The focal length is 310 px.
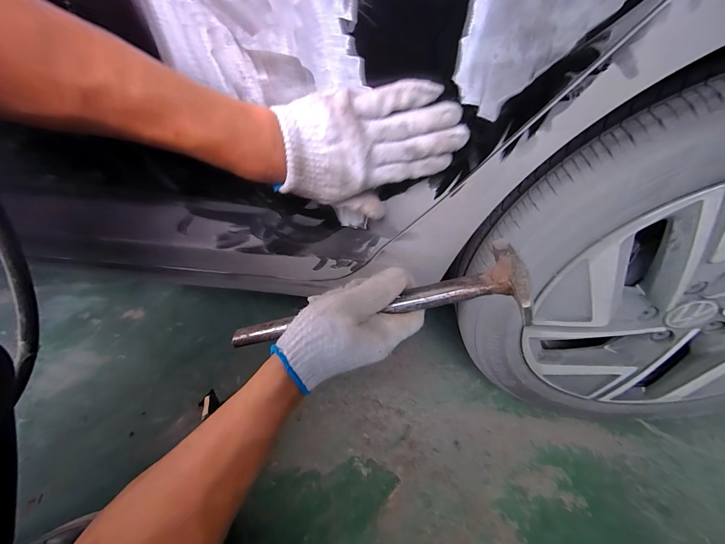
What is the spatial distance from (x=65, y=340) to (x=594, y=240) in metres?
1.01

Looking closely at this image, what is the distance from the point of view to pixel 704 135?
0.29 m

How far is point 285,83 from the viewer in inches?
11.15

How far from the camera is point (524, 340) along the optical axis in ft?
1.66

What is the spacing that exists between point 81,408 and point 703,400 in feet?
3.77

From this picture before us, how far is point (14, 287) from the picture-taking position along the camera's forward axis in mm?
376

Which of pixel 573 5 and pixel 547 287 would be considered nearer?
pixel 573 5

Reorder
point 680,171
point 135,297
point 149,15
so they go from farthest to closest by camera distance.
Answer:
point 135,297, point 680,171, point 149,15

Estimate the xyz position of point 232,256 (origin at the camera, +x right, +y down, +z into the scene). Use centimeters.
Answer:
(-18.2, -2.2, 43.9)

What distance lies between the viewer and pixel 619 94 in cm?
26.1

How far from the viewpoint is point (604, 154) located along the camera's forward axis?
13.05 inches

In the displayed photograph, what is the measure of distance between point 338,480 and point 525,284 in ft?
1.64

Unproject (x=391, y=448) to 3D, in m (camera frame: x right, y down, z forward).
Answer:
(0.055, 0.331, 0.588)

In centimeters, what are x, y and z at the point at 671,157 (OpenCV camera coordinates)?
(29.6, -11.0, 30.1)

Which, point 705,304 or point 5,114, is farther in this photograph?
point 705,304

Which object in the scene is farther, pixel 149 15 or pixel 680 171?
pixel 680 171

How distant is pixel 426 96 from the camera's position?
0.26m

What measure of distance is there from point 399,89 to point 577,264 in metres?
0.31

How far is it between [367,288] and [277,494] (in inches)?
18.01

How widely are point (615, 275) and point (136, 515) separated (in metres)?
0.55

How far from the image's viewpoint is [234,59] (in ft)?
0.89

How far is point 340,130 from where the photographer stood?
0.27 m

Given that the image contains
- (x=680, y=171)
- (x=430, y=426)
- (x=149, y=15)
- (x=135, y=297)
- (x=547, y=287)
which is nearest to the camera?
(x=149, y=15)
